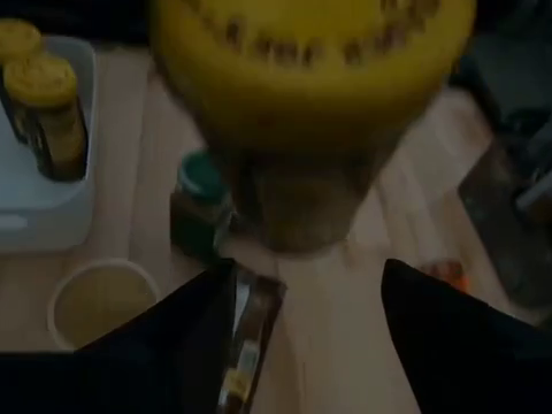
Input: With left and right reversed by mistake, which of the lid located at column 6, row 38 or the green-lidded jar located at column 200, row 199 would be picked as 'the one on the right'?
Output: the lid
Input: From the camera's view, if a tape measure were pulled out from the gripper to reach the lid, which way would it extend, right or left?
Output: left
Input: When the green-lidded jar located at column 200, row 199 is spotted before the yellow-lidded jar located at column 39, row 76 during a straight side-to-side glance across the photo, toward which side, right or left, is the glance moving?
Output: left
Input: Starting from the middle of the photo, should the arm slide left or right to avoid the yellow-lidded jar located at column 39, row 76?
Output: right
